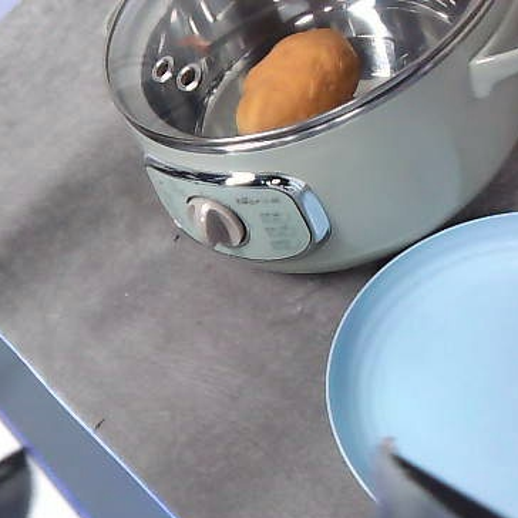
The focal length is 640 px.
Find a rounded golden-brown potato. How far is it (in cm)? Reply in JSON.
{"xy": [309, 74], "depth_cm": 38.1}
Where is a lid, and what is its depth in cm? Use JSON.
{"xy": [180, 60], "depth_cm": 44.6}
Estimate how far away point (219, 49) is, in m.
0.468
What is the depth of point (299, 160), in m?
0.328
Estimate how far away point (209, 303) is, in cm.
46.5
